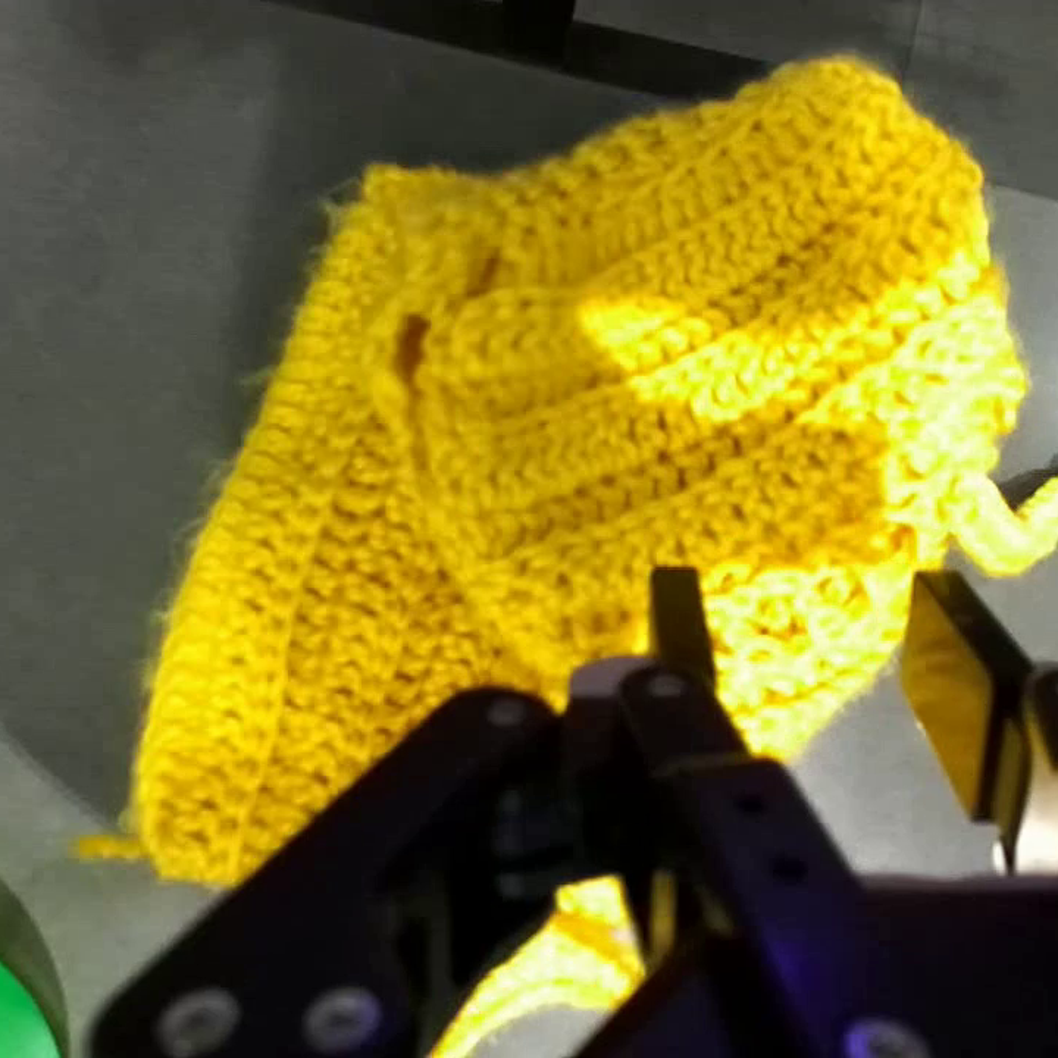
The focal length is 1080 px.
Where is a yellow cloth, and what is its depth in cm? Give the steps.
Pixel: (622, 441)
Edge pixels: (190, 557), (1018, 357)
Apparent size = sqrt((1018 - 190)**2 + (557 - 357)**2) = 852 px
Actual size ~ 18.1 cm
Depth = focal length * actual size / apparent size = 1080 * 18.1 / 852 = 22.9 cm
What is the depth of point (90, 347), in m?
0.25
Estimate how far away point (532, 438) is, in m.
0.22
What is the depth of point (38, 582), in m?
0.26
